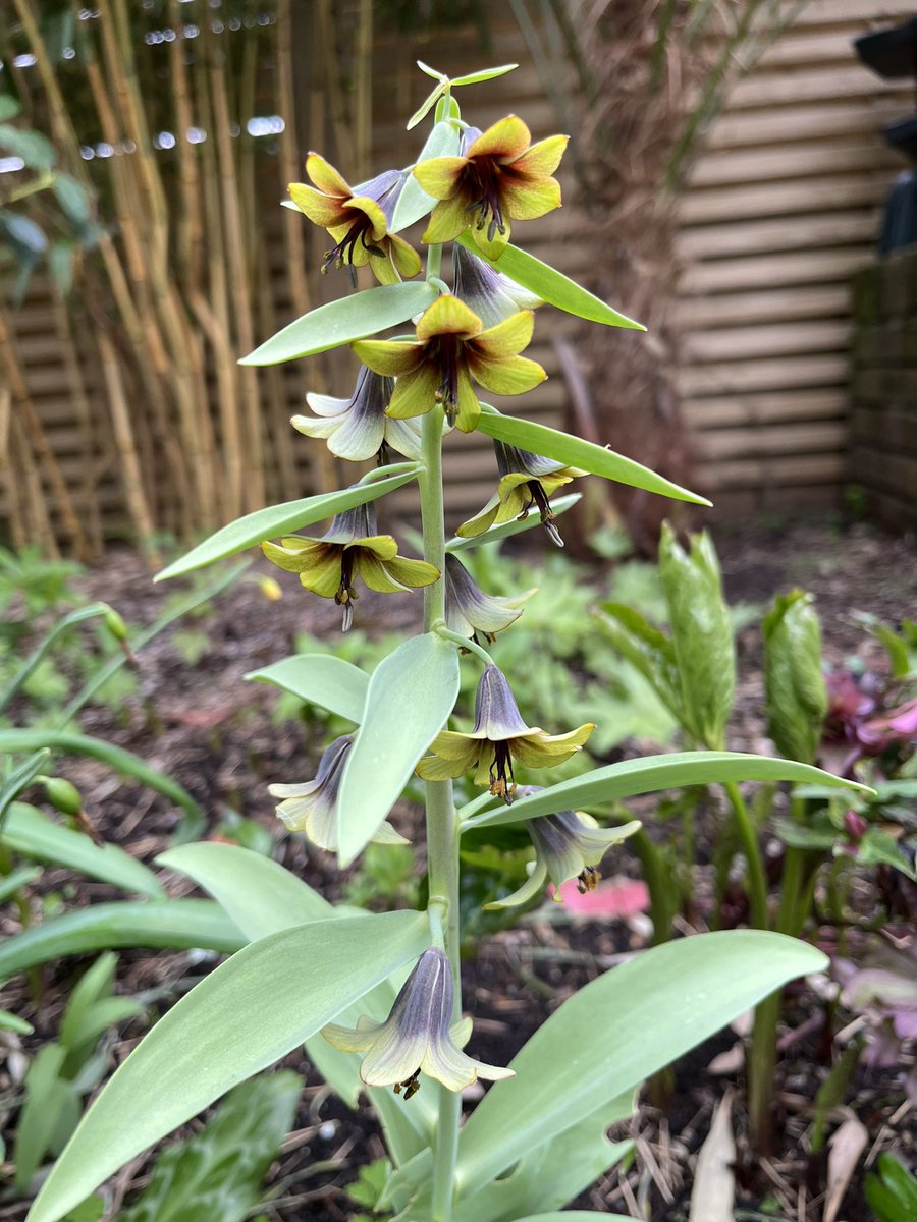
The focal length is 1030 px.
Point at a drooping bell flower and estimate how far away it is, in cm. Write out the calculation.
Pixel: (453, 362)
Edges: (366, 365), (534, 362)
Size in pixels = √((534 - 366)² + (365 - 362)²) = 168 px
Real size ≈ 3.2 cm
Distance = focal length × real size / size in pixels = 1030 × 3.2 / 168 = 19.6 cm
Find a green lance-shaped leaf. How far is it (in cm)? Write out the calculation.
Pixel: (655, 781)
Edges: (465, 825), (868, 788)
Size in pixels = √((868 - 465)² + (825 - 788)²) = 405 px
Real size ≈ 8.1 cm
Distance = focal length × real size / size in pixels = 1030 × 8.1 / 405 = 20.6 cm
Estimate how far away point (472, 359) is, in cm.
19.9
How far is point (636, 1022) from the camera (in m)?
0.244
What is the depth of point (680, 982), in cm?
24.5
